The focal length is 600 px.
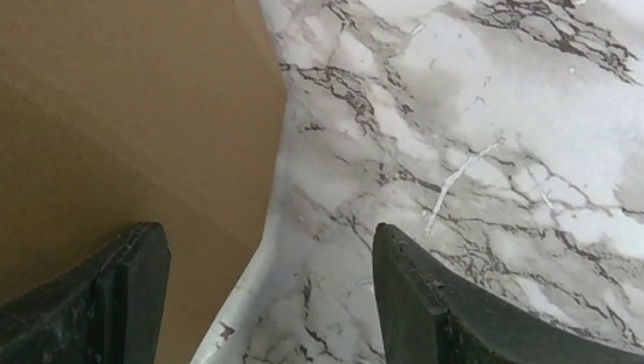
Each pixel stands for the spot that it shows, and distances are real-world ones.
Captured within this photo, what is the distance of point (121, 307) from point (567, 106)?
0.17 m

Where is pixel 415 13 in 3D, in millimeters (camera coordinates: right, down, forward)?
(37, -68, 238)

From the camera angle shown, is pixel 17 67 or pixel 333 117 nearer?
pixel 17 67

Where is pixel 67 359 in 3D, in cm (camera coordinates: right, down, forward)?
(-3.6, 2.5, 8.2)

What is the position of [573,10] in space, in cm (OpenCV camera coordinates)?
(9.3, -6.4, 22.3)

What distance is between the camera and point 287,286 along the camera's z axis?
218 millimetres

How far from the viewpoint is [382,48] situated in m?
0.24

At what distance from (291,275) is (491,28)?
0.12 m

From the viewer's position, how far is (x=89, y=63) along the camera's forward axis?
0.12 meters

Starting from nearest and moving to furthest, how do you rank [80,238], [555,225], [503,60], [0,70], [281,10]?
[0,70]
[80,238]
[555,225]
[503,60]
[281,10]

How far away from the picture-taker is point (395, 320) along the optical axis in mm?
116

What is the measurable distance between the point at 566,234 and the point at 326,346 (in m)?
0.09

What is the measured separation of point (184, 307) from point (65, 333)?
0.10 metres

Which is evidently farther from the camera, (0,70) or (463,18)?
(463,18)

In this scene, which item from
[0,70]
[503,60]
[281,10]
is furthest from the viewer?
[281,10]

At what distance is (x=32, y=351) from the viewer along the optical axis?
0.07m

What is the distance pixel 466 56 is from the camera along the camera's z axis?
228mm

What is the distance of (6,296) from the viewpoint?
0.388 ft

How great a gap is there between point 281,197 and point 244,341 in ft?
0.18

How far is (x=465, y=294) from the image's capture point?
97 millimetres

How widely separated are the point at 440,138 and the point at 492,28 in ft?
0.16

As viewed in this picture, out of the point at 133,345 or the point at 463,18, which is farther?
the point at 463,18

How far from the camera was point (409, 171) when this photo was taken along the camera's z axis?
0.721ft
